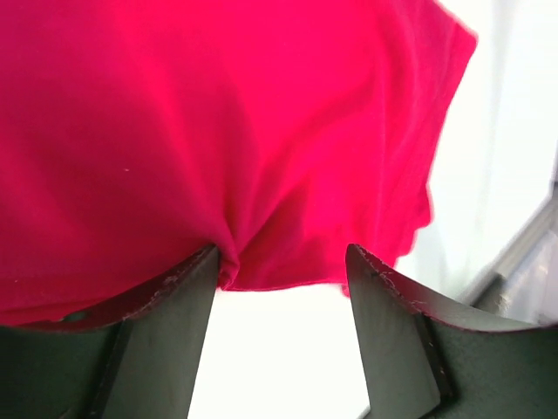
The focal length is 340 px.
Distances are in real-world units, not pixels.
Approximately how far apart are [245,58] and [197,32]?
0.067ft

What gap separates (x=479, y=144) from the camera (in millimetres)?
287

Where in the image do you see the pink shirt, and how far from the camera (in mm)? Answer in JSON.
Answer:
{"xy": [218, 131], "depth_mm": 133}

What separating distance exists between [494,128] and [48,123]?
0.330 m

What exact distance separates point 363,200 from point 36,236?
0.501 feet

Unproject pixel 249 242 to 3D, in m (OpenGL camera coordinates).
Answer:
(-0.015, -0.014, -0.155)

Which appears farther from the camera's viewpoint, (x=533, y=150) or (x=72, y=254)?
(x=533, y=150)

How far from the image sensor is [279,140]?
0.150m

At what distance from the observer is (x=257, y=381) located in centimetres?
19.1

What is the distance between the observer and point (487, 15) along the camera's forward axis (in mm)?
237

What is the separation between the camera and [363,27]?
0.161 m

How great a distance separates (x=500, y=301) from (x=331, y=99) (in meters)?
0.393

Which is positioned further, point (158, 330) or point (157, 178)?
point (157, 178)

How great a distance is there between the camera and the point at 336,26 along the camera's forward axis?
0.503ft

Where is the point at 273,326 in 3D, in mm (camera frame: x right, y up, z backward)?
(-5, -62, -186)

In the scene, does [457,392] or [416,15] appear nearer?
[457,392]

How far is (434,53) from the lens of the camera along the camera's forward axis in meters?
0.205

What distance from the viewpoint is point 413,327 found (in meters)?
0.074
